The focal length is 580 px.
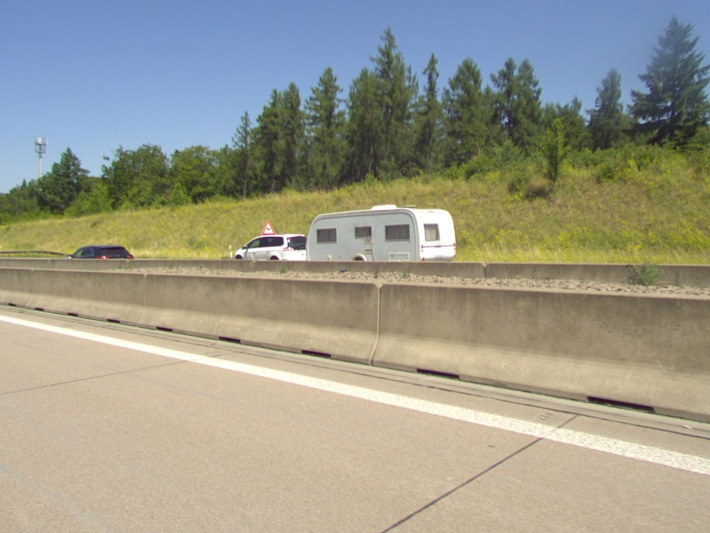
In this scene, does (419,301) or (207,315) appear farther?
(207,315)

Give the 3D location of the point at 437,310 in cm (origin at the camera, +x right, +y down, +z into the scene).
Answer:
(95, 49, 670)

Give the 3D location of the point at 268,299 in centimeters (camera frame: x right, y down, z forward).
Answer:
(-131, 48, 878)

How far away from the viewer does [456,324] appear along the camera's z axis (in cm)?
651

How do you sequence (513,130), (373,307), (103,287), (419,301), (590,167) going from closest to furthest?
(419,301)
(373,307)
(103,287)
(590,167)
(513,130)

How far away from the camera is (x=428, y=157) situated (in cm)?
7521

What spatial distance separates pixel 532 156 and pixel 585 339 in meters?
37.7

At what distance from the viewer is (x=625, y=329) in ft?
17.4

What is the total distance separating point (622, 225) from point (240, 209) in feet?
120

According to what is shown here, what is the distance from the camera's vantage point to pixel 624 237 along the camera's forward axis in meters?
27.5

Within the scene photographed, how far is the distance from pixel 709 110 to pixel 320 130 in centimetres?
4560

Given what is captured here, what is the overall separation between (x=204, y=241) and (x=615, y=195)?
34.6 m

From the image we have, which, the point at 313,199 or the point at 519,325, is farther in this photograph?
the point at 313,199

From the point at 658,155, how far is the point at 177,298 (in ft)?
101

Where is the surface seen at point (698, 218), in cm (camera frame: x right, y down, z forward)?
(1611, -220, 2664)

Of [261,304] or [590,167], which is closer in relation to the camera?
[261,304]

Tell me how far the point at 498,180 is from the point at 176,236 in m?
33.2

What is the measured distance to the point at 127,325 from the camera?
11464 mm

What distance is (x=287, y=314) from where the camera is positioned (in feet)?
27.8

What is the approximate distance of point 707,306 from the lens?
486 centimetres

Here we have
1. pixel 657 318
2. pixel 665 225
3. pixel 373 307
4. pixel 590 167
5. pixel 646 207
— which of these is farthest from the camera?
pixel 590 167

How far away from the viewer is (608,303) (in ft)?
17.8

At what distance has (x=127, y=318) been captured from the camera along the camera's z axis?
11.5m
